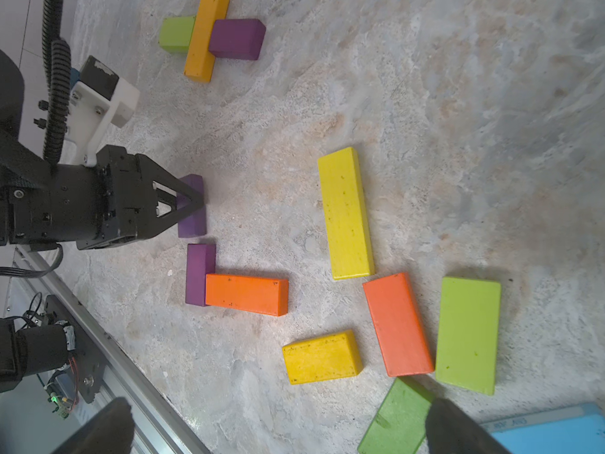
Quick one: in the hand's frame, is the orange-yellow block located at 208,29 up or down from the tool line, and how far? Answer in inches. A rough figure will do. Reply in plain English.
The up/down move of the end effector in its own frame that lines it up with the orange-yellow block located at 208,29 is 5 inches up.
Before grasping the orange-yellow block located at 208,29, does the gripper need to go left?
yes
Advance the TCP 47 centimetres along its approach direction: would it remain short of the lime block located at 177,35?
no
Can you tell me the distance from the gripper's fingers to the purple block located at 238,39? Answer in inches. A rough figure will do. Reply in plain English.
Distance from the claw tips to the purple block located at 238,39 is estimated at 12 inches.
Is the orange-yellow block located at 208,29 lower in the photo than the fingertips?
No.
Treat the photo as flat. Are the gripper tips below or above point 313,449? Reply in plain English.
The gripper tips appear above point 313,449 in the photo.
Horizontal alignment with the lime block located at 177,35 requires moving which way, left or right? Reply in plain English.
To line up with the lime block located at 177,35, the gripper must shift left.
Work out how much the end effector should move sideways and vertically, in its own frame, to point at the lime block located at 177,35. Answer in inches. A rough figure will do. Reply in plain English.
In the gripper frame, pointing the fingers straight at the lime block located at 177,35 calls for a shift of 5 inches left and 5 inches up.
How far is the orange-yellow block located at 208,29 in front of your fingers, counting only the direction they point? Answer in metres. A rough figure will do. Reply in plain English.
Along where the gripper points, the separation between its tips and the orange-yellow block located at 208,29 is 0.32 metres.
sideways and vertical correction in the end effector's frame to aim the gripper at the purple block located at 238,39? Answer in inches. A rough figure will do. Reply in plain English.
The in-plane displacement from the gripper axis to the purple block located at 238,39 amounts to 2 inches left and 5 inches up.
